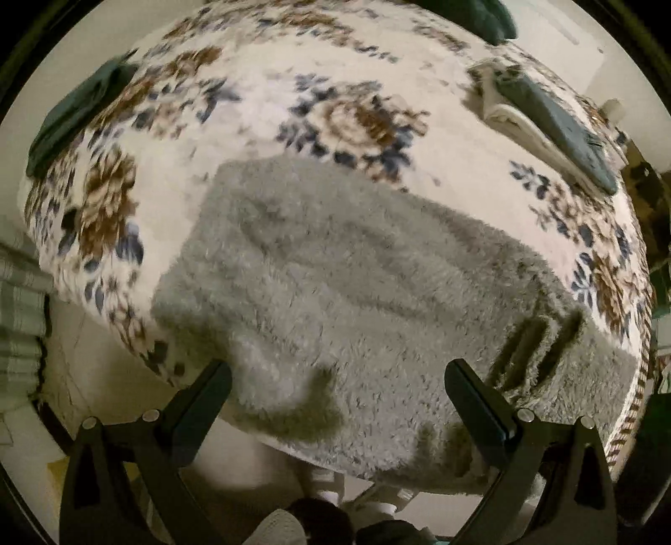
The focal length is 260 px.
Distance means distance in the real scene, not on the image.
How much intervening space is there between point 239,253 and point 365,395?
0.521 ft

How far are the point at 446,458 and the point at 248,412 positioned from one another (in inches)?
7.48

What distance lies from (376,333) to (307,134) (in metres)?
0.217

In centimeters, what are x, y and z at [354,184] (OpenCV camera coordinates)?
(1.4, -9.0, 21.7)

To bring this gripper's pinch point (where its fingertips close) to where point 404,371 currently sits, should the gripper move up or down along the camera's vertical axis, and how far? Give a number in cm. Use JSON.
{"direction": "down", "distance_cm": 4.0}

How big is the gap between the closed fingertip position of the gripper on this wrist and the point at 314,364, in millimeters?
76

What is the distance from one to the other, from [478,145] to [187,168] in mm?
367

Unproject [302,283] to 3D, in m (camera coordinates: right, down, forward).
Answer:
(-0.030, -0.002, 0.207)

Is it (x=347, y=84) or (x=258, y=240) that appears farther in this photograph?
(x=347, y=84)

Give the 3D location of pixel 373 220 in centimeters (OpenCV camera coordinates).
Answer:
(3.0, -5.5, 21.4)

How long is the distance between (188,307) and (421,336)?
0.689 feet

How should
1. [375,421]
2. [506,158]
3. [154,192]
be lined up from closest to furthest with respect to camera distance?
[375,421] < [154,192] < [506,158]

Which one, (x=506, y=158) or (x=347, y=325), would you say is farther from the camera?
(x=506, y=158)

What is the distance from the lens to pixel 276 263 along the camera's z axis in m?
0.205

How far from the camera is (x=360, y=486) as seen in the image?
1.812 ft

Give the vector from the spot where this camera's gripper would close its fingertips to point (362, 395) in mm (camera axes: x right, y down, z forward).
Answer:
(20, 56, 67)

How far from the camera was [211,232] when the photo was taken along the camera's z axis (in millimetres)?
206

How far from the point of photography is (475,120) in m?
0.290

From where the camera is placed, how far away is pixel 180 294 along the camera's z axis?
8.00 inches

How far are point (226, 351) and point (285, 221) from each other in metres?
0.119

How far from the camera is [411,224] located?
0.734ft

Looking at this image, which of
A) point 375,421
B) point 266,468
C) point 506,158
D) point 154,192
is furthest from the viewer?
point 266,468

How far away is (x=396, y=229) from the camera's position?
22.0 centimetres

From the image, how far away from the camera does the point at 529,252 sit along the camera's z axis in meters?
0.218

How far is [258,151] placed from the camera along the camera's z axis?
232 mm

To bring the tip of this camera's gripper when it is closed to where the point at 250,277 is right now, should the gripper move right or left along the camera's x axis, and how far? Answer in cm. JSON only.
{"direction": "left", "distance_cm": 7.2}
